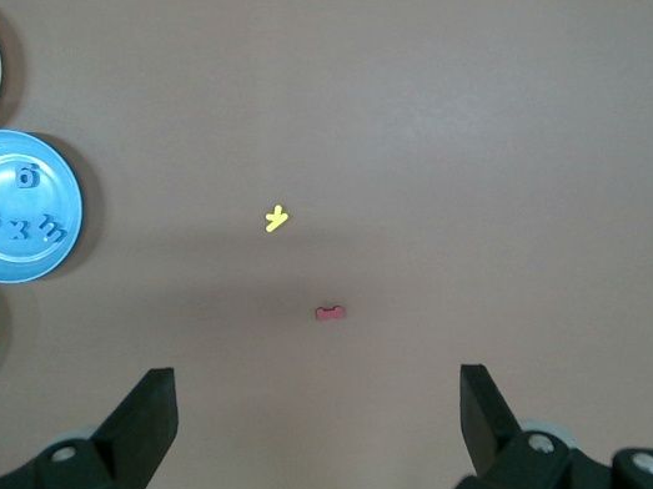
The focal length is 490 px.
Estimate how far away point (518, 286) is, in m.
0.639
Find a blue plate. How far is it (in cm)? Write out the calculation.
Location: (15, 208)
Opposite edges: (14, 131), (14, 282)
Size in pixels = 282 - 131 = 151 px
Actual size ≈ 19.5 cm
Depth = focal length * actual size / size in pixels = 490 * 19.5 / 151 = 63.3 cm
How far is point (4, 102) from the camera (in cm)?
62.8
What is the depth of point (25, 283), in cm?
64.8
